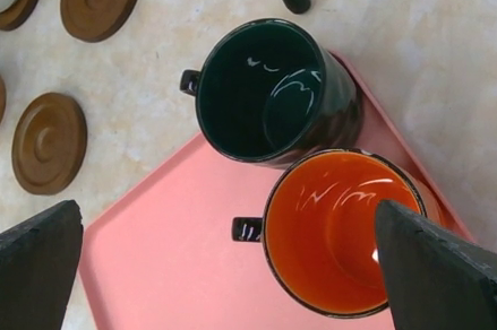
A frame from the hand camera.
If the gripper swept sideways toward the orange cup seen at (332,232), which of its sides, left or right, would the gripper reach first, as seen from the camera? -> left
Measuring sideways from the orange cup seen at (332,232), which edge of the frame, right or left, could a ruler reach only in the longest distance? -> left
